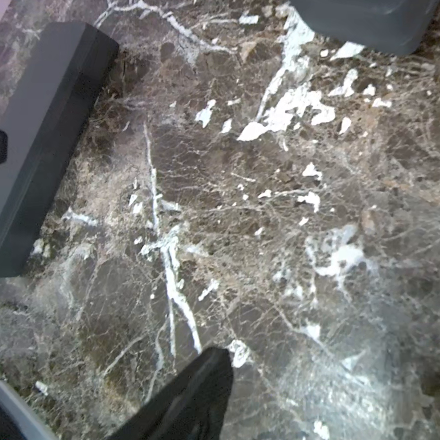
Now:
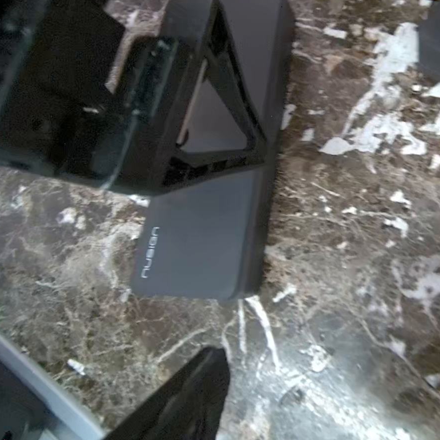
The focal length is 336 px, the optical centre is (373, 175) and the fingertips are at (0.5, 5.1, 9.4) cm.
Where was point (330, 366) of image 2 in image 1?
[250, 360]
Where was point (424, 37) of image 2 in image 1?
out of view
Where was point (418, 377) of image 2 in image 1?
[334, 362]
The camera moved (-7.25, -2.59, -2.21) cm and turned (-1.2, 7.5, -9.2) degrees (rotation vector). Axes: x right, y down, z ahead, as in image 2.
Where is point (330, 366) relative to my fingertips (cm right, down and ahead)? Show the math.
In image 1: (250, 360)
Lens distortion: small
With the camera's turn undone = (250, 360) rotated by (1.2, -7.5, 9.2) degrees = (169, 336)
Parallax in x = 169 - 330 = -161 px
Pixels from centre = 169 - 373 = -204 px
Depth = (focal length * move right - pixels from centre * move ahead) / parallax = (336 * (-7.25) - (-204) * (-2.21)) / (-161) = (-2436 - 450.84) / (-161) = -2886.84 / (-161) = 17.9 cm
Right of the camera ≈ -2.3 cm
Down from the camera ≈ 9.4 cm
Offset = (right, down, depth) - fingertips = (-2.3, 9.4, 17.9) - (0.5, 5.1, 9.4) = (-2.8, 4.3, 8.5) cm
Between the fingers? no
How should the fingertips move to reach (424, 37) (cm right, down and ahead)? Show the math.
In image 1: out of view, so can't triangulate
Depth ≈ 17.5 cm
Right of the camera ≈ 2.6 cm
Down from the camera ≈ -6.7 cm
Offset = (right, down, depth) - fingertips = (2.6, -6.7, 17.5) - (0.5, 5.1, 9.4) = (2.1, -11.8, 8.1) cm
Between the fingers? no
